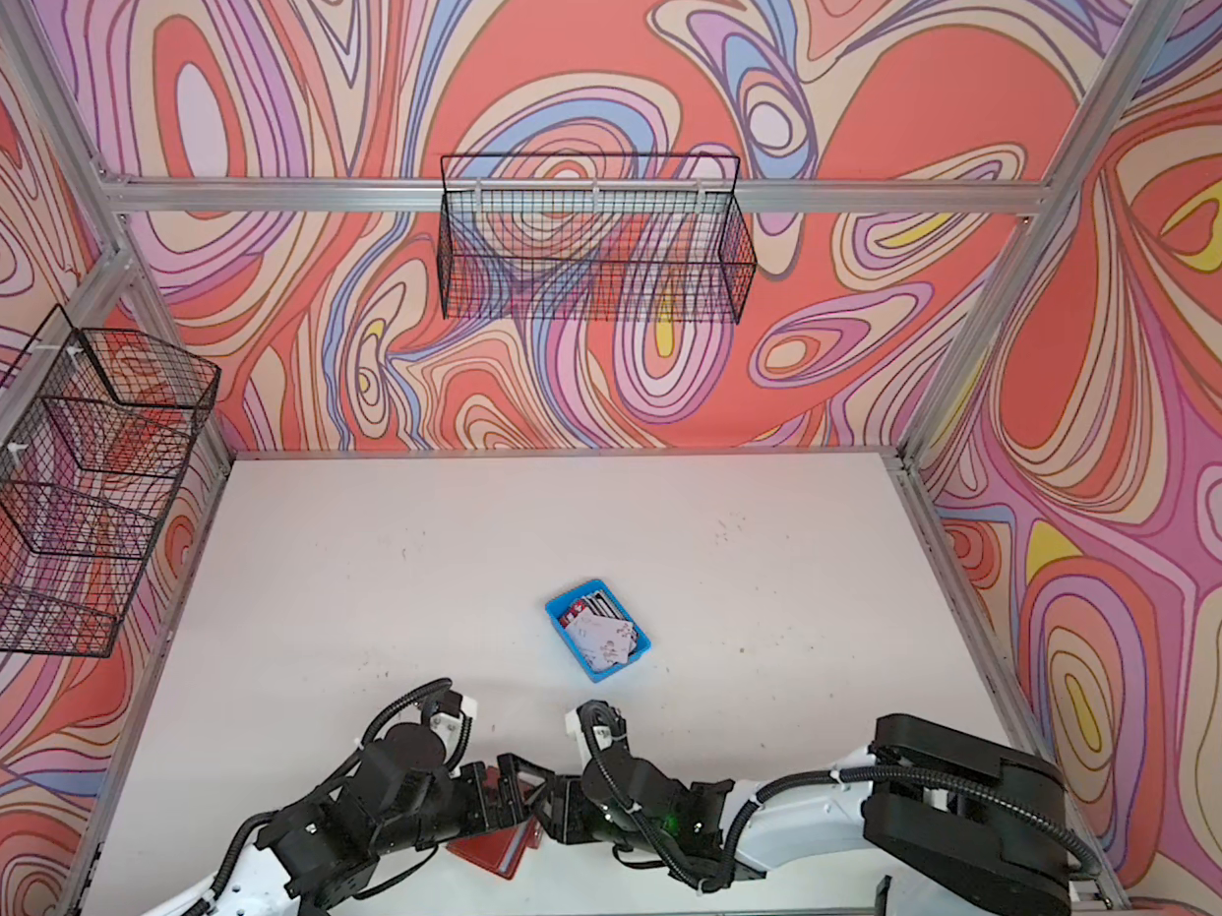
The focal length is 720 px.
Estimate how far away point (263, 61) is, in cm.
83.1
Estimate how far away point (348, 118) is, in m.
0.878
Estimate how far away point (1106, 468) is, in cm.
84.8
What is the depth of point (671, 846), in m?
0.660
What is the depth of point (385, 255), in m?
1.007
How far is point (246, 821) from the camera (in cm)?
58.5
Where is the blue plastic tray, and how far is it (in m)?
(556, 609), 1.008 m
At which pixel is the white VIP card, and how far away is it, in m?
(607, 641), 0.955 m
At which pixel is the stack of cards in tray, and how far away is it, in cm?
(595, 609), 99.3 cm
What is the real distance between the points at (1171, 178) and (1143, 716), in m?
0.589
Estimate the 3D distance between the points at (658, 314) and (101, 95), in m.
0.763
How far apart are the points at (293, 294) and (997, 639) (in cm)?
115.2
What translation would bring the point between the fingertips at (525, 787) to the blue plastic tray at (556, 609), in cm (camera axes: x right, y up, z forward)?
3.8, 16.7, 22.5
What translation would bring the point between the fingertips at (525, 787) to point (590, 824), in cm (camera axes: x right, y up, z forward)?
6.8, -2.6, -3.6
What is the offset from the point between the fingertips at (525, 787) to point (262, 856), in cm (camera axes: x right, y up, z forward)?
-20.2, 2.6, -21.9
